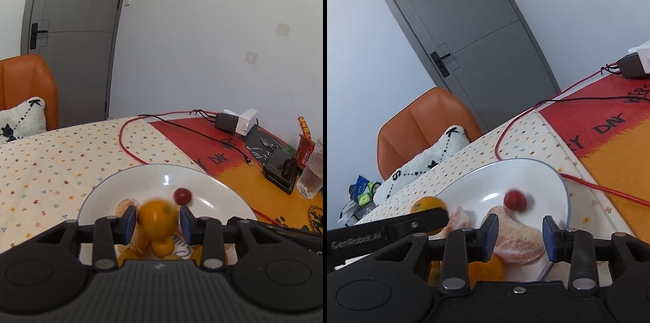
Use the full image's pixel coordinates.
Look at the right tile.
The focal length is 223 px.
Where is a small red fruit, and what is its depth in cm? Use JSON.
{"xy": [515, 200], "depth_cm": 22.4}
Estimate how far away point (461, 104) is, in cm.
83.1
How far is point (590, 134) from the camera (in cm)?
30.4
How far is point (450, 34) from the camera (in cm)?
147.5
